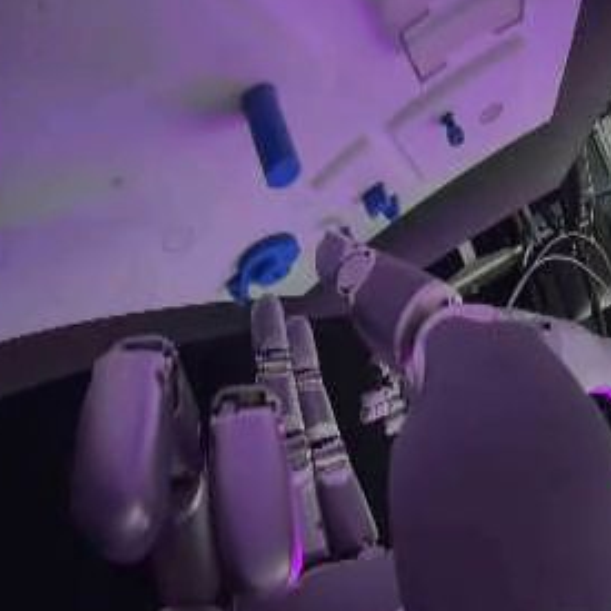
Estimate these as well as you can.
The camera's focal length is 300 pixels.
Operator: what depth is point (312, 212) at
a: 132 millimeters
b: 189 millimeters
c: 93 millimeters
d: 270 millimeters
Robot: d: 270 millimeters
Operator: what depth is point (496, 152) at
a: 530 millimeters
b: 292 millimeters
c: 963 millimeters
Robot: b: 292 millimeters
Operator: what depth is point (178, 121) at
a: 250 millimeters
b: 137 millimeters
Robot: b: 137 millimeters
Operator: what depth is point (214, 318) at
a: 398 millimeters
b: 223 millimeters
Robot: a: 398 millimeters
